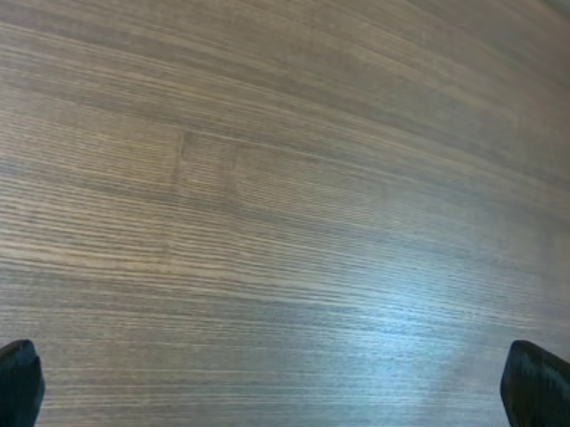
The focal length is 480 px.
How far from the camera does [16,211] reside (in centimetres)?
25.8

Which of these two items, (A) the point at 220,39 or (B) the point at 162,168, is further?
(A) the point at 220,39

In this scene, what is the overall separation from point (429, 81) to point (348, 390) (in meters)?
0.279

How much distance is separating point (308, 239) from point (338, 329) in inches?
2.63

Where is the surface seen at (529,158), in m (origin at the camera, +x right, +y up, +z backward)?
(0.250, 0.057, -0.489)

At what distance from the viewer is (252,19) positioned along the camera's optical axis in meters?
0.356

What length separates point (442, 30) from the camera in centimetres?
46.1

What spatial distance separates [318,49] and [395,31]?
93 millimetres

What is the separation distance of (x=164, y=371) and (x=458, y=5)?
442mm

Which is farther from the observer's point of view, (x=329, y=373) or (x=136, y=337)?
(x=329, y=373)

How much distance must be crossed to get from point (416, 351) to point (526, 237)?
179mm

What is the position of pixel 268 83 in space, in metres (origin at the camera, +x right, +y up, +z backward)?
(-0.012, 0.097, -0.352)

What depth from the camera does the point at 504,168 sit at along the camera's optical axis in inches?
18.36

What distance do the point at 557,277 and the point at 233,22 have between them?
0.388 m

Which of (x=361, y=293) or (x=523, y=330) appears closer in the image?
(x=361, y=293)

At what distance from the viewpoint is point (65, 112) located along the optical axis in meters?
0.279

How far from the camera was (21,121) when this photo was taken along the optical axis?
0.266m

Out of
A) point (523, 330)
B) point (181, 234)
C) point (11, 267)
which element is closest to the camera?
point (11, 267)

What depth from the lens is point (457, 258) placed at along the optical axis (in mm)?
413

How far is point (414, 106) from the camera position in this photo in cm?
42.2

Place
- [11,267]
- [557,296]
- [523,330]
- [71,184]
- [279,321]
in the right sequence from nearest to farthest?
[11,267] < [71,184] < [279,321] < [523,330] < [557,296]

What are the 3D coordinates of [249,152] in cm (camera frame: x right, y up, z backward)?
(-2.5, 4.3, -33.4)

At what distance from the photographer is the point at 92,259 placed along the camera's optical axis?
272 mm
